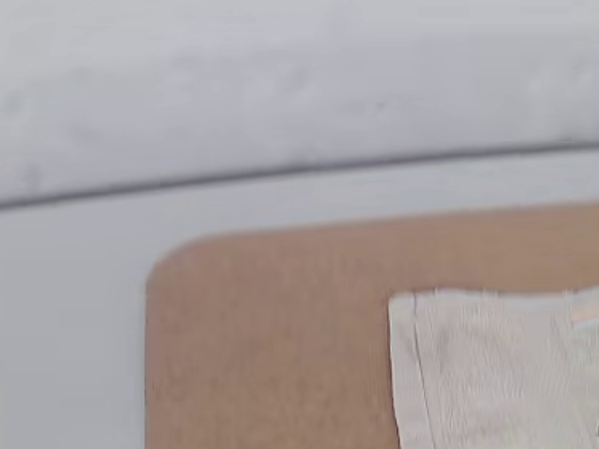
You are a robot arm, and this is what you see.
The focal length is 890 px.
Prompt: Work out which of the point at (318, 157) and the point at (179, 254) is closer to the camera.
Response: The point at (179, 254)

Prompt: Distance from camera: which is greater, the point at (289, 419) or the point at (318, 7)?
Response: The point at (318, 7)

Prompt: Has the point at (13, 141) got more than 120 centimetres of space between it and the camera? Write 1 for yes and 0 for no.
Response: 0

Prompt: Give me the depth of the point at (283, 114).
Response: Around 75.5 centimetres

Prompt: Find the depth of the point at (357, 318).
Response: Around 42.9 centimetres

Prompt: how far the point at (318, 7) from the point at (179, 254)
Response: Around 29.8 centimetres

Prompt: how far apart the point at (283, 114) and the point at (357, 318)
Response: Around 35.7 centimetres

